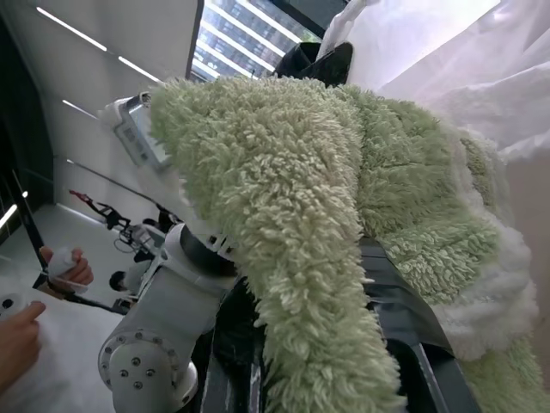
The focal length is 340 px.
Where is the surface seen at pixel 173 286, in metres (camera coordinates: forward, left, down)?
(0.228, 0.066, 0.053)

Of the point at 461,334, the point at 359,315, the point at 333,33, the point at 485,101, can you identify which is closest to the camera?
the point at 359,315

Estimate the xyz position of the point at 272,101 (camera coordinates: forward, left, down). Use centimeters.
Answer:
(7.6, 0.0, -2.4)

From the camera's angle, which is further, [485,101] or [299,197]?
[485,101]

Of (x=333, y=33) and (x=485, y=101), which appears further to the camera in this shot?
(x=333, y=33)

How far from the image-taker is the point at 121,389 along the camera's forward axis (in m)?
0.219

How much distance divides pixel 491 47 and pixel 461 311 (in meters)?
0.271

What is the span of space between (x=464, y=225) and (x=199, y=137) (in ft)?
0.252

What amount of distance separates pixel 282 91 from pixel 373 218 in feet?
0.147

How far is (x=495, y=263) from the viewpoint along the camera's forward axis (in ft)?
0.288

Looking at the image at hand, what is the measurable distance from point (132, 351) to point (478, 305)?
20.5 centimetres

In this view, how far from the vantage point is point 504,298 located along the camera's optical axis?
0.283 feet

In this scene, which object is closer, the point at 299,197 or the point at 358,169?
the point at 299,197

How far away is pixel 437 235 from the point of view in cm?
9.4

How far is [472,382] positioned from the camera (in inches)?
3.58

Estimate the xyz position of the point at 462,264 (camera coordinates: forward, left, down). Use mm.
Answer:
(87, -50, 15)

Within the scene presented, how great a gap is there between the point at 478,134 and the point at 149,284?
215 millimetres

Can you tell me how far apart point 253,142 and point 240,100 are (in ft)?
0.043

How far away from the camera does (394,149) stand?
4.05 inches

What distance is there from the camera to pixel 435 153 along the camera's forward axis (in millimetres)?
104

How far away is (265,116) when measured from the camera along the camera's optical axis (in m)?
0.072

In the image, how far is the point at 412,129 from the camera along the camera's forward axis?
0.350ft

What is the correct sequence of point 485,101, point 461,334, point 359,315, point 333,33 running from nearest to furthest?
point 359,315
point 461,334
point 485,101
point 333,33
